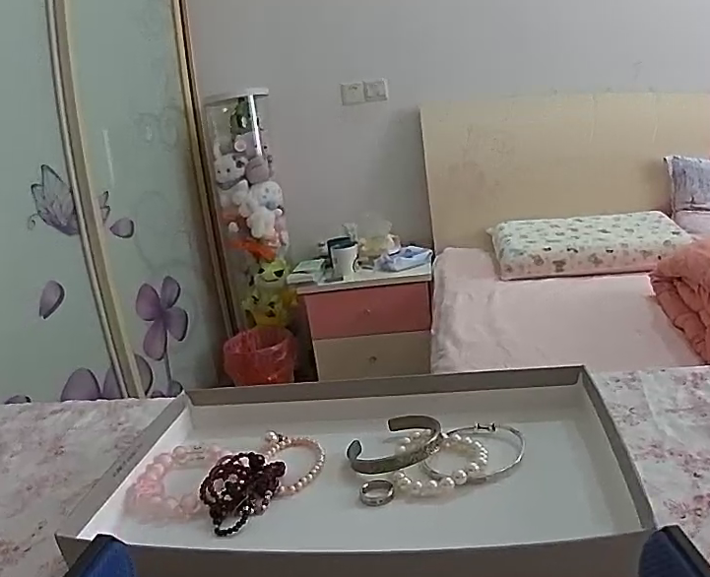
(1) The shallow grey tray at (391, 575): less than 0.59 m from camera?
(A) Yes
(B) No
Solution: A
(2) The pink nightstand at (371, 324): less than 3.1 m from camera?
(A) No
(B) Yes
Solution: B
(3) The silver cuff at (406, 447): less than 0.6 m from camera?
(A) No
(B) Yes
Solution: B
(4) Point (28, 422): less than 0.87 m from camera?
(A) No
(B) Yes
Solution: B
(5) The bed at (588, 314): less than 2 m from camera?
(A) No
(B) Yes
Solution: B
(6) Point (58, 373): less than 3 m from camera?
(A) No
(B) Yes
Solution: B
